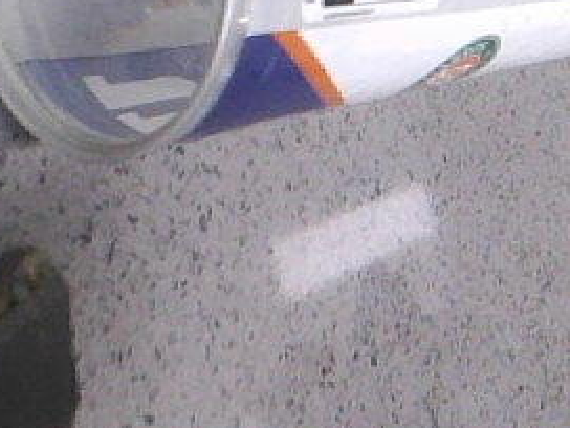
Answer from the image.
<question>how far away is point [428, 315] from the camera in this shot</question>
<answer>0.290 m</answer>
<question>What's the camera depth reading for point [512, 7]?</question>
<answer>0.223 m</answer>
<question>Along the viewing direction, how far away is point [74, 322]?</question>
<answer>0.114 m</answer>
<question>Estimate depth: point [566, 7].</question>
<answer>0.244 m</answer>
